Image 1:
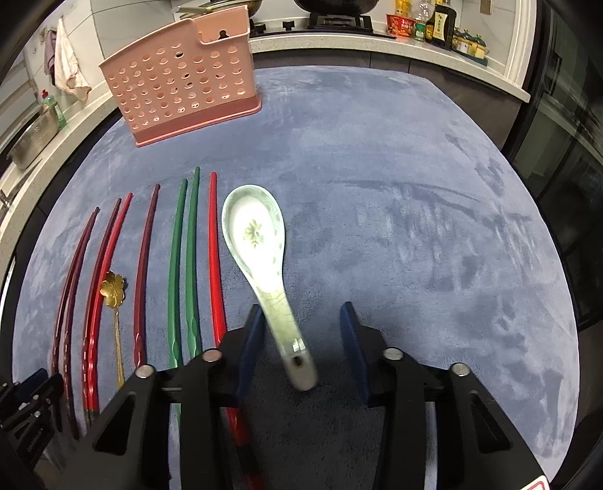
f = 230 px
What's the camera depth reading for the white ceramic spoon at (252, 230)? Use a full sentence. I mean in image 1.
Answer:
Along the camera's viewing axis, the white ceramic spoon at (252, 230) is 0.138 m out.
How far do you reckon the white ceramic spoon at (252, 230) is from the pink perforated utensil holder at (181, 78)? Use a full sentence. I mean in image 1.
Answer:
The vector from the white ceramic spoon at (252, 230) to the pink perforated utensil holder at (181, 78) has a length of 0.215 m.
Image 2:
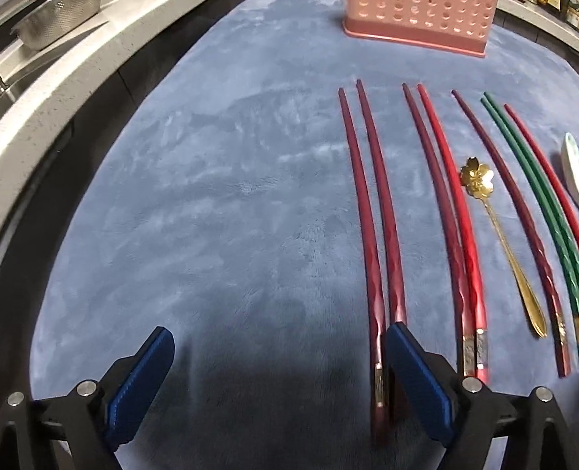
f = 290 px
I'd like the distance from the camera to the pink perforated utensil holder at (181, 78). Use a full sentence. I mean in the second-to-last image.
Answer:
Measured from the camera, the pink perforated utensil holder at (181, 78) is 0.180 m away.
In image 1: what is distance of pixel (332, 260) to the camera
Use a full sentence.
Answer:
In camera coordinates, pixel (332, 260) has a depth of 0.142 m.
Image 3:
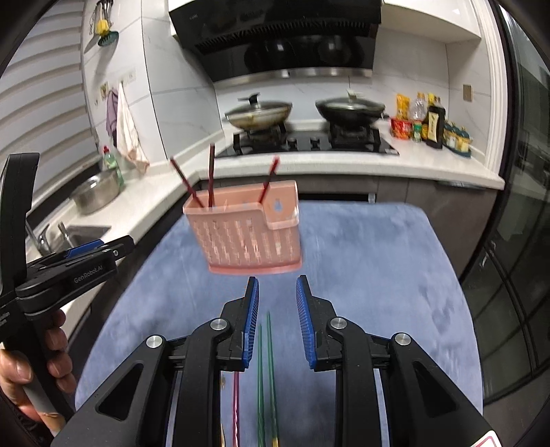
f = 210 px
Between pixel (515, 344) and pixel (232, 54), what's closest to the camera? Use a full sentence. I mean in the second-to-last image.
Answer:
Looking at pixel (515, 344) and pixel (232, 54), what sits nearer the lens is pixel (515, 344).
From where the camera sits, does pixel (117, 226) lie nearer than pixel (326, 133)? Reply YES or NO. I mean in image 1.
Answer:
YES
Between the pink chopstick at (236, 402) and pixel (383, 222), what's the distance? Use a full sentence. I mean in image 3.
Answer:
The distance separating the pink chopstick at (236, 402) and pixel (383, 222) is roughly 0.471 m.
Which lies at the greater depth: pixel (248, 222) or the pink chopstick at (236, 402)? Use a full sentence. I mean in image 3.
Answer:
Between pixel (248, 222) and the pink chopstick at (236, 402), the greater distance from the camera belongs to pixel (248, 222).
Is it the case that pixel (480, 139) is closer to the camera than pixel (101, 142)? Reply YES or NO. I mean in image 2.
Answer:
YES
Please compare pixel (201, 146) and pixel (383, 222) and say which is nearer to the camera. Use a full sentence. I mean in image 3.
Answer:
Between pixel (201, 146) and pixel (383, 222), the one more in the foreground is pixel (383, 222).
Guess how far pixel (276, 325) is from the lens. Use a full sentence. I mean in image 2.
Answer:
The camera sees pixel (276, 325) at a depth of 0.134 m.
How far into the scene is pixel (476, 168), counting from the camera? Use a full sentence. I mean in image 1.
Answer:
Measured from the camera, pixel (476, 168) is 0.185 m away.
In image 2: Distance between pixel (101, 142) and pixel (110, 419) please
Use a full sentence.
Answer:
Pixel (110, 419) lies at a distance from pixel (101, 142) of about 0.320 m.
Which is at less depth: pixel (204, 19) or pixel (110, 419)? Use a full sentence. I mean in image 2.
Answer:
Of pixel (204, 19) and pixel (110, 419), the camera is closer to pixel (110, 419).
